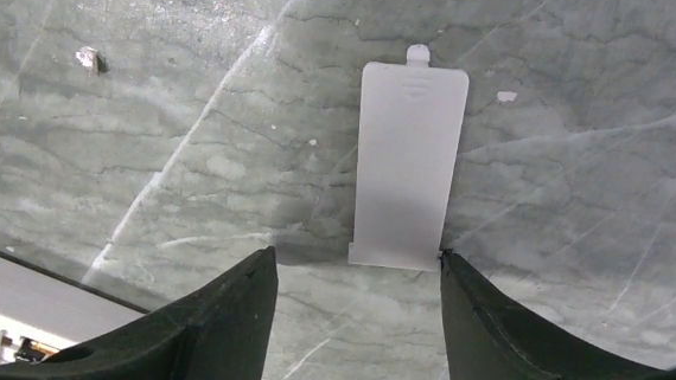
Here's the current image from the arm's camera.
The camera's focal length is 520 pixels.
Operator: gripper has to go left to reach the chipped white scratch near (x=326, y=341)? (yes/no)
Robot: Yes.
